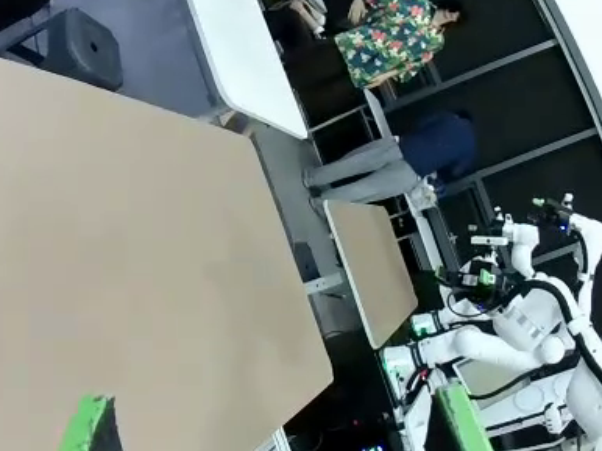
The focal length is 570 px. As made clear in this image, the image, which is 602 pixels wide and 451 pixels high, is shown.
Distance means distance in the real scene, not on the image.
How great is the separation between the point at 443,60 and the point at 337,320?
10.959 ft

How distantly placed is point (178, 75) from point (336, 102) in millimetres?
963

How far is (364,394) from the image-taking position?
2159mm

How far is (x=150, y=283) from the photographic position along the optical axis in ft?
2.477

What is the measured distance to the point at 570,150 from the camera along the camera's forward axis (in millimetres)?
4531

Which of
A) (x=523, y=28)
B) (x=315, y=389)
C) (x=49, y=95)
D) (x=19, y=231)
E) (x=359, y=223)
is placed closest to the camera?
(x=19, y=231)

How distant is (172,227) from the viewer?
85.7 cm

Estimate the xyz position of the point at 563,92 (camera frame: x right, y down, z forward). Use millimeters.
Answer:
(2311, -1174, 4529)

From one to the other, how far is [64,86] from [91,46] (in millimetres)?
1082

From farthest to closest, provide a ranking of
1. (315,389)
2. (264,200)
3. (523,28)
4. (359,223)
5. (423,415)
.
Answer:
1. (523,28)
2. (359,223)
3. (423,415)
4. (264,200)
5. (315,389)

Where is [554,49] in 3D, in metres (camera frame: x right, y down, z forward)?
(2.249, -1.569, 4.520)

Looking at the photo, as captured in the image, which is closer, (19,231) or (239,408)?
(19,231)

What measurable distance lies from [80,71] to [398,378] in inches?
62.52

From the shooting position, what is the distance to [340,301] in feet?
7.904

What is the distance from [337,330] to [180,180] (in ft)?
5.044

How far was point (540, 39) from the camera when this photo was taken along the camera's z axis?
455.4 centimetres

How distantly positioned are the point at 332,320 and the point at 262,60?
3.900 ft

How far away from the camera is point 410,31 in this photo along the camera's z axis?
10.214 feet

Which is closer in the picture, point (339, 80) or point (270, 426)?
point (270, 426)

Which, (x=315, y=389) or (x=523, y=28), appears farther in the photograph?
(x=523, y=28)

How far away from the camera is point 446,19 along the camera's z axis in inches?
124.31

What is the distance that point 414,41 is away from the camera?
3.135 m

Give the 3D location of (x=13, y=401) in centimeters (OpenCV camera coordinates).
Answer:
(-27.2, 16.6, 47.0)
